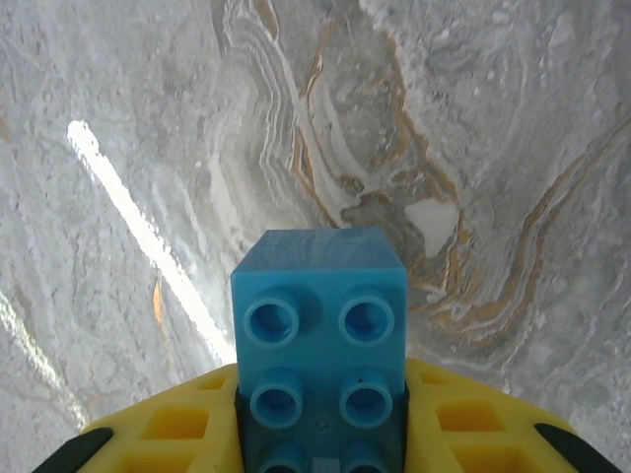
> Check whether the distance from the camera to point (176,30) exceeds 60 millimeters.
Yes
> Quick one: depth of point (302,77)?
Approximately 13.4 centimeters
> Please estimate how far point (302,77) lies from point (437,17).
Approximately 4.9 centimeters
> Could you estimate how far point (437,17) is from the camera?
Approximately 12.8 centimeters
